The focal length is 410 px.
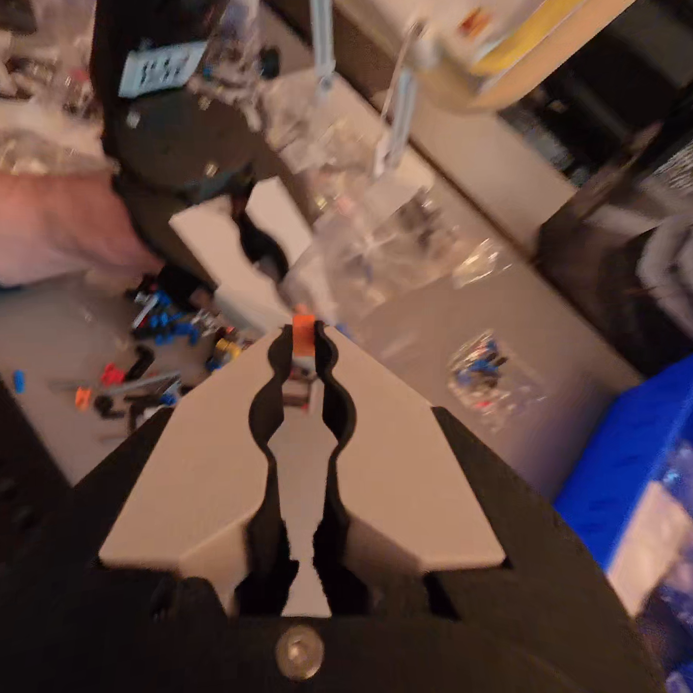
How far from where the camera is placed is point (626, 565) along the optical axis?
0.356 meters

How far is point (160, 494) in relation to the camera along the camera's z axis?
0.225 ft

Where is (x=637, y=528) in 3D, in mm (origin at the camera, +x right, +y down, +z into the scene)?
(244, 159, 374)

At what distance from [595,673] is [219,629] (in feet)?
0.155

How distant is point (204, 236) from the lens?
19.4 cm

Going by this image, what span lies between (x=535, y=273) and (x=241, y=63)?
41.7cm

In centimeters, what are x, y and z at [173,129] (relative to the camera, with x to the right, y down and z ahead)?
(-9.0, -10.8, 20.4)

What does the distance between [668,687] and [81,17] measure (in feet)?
2.769

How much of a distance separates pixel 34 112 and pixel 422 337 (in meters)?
0.417

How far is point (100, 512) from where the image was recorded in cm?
6.4

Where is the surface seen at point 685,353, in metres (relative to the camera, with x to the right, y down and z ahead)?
(0.328, 0.011, 0.446)

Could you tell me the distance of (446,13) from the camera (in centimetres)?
30.6

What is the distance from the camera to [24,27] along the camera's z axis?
0.409m

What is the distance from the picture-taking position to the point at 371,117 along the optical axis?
540mm

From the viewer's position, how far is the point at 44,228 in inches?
9.09

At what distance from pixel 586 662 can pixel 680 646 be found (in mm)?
416

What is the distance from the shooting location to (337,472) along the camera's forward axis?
7.7 centimetres
